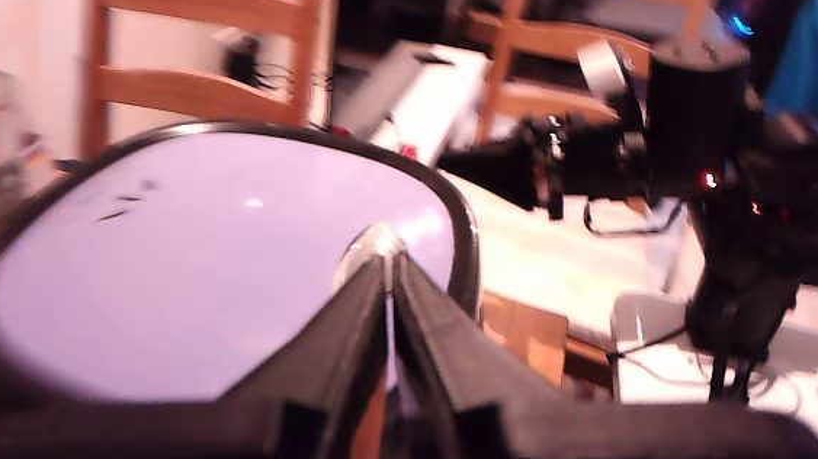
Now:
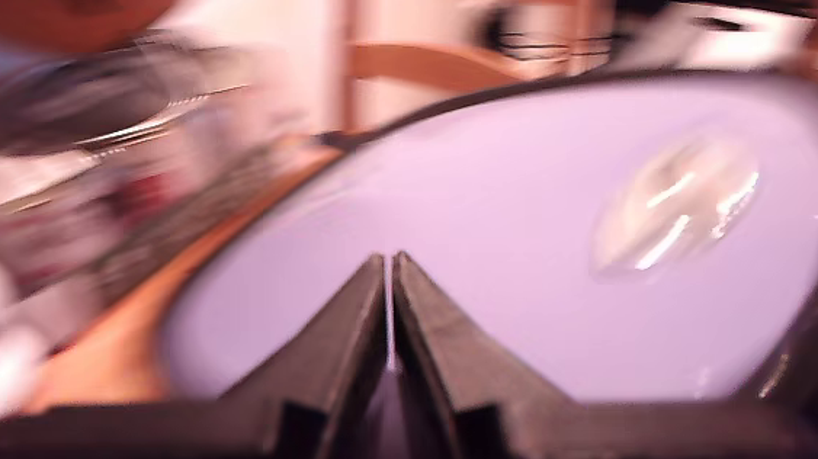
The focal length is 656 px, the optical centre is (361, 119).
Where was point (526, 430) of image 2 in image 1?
on the gripper
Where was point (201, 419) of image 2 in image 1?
on the gripper
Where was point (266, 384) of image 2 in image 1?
on the gripper
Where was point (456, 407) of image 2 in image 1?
on the gripper
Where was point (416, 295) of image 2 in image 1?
on the gripper
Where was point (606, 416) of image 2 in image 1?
on the gripper
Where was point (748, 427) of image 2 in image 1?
on the gripper
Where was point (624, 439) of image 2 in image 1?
on the gripper
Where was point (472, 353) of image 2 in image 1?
on the gripper
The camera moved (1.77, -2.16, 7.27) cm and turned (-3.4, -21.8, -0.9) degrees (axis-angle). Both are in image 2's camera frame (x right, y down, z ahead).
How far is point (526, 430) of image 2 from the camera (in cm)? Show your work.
In image 1: it moves with the camera, so can't triangulate
Depth: about 5.4 cm
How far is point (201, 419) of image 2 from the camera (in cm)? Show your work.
In image 1: it moves with the camera, so can't triangulate
Depth: about 5.7 cm
